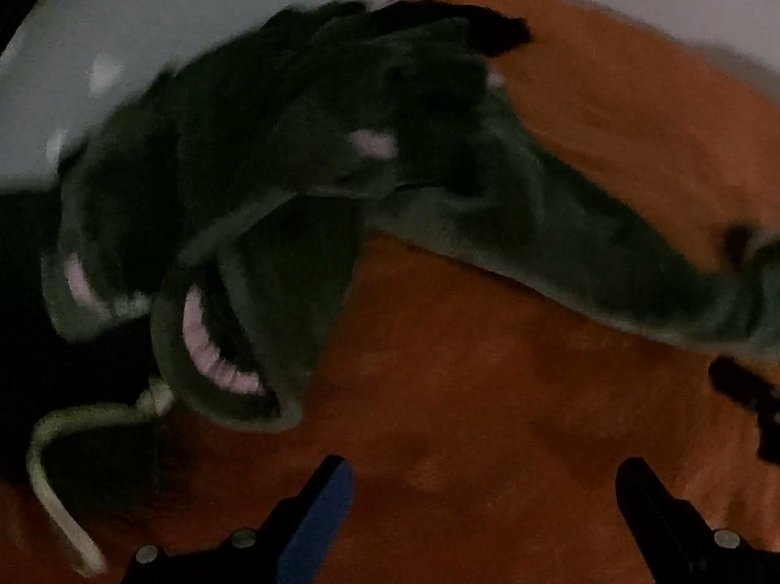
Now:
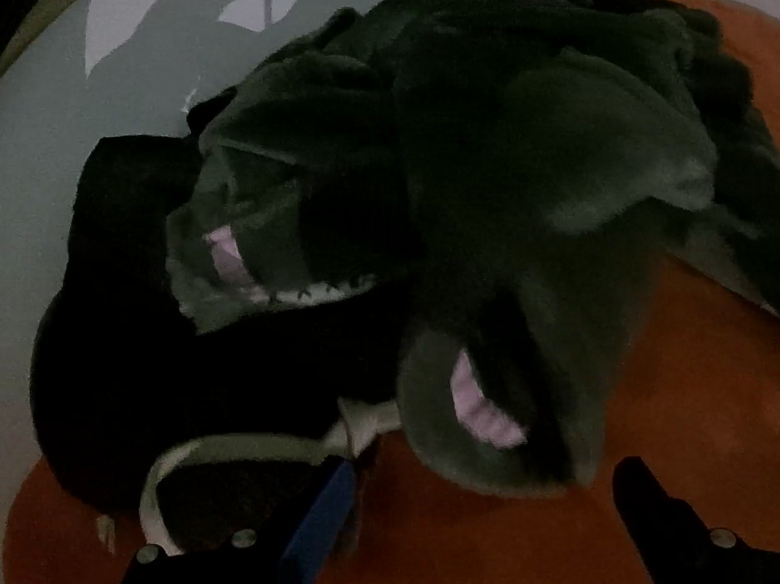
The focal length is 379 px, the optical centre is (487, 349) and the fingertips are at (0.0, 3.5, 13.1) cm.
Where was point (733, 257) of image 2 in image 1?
[450, 229]
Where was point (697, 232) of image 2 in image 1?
[411, 213]
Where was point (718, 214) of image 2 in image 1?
[434, 195]
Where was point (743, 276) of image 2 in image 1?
[458, 244]
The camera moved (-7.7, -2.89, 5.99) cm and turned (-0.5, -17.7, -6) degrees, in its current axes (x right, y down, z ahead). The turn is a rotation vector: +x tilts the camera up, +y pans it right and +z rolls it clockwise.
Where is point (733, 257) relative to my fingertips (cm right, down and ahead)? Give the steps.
Same point in image 1: (450, 229)
Lens distortion: too large to triangulate
Estimated depth ≈ 18.1 cm
Right of the camera ≈ 14.3 cm
Down from the camera ≈ -5.4 cm
From the fingertips = (right, down, depth) - fingertips = (14.3, -5.4, 18.1) - (0.0, 3.5, 13.1) = (14.3, -8.9, 5.0) cm
Between the fingers? no
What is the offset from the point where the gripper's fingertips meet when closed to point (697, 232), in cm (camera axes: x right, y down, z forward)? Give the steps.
Same point in image 1: (411, 213)
Lens distortion: too large to triangulate
Estimated depth ≈ 18.5 cm
Right of the camera ≈ 12.0 cm
Down from the camera ≈ -6.7 cm
From the fingertips = (right, down, depth) - fingertips = (12.0, -6.7, 18.5) - (0.0, 3.5, 13.1) = (12.0, -10.2, 5.4) cm
Between the fingers? no
